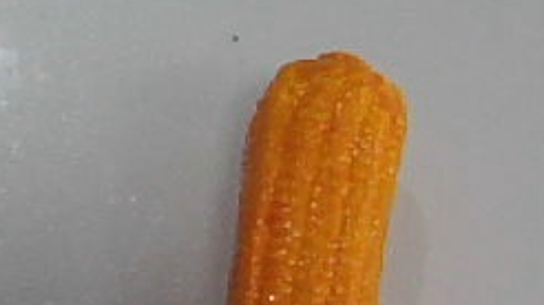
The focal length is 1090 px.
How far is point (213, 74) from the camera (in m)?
0.367
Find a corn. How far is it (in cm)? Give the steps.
Location: (330, 120)
Opposite edges: (232, 278), (376, 300)
Span in the image = √((376 - 232)² + (300 - 278)²) = 146 px
True span ≈ 4.0 cm
Depth = focal length · true span / span in the image = 1090 · 4.0 / 146 = 29.9 cm
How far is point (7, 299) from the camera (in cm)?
33.5
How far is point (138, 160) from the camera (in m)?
0.354
